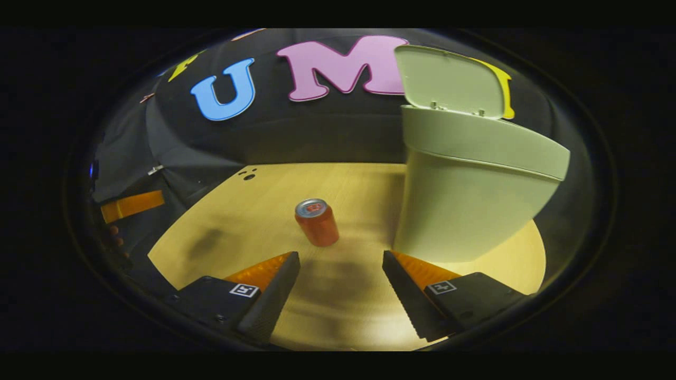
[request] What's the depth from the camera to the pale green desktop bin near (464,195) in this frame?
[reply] approximately 119 millimetres
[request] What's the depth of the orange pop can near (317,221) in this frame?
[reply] approximately 247 millimetres
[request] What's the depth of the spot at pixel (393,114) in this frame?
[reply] approximately 372 millimetres
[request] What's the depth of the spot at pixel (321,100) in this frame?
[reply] approximately 377 millimetres
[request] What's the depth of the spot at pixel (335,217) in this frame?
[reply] approximately 373 millimetres
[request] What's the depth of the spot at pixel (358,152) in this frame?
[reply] approximately 543 millimetres
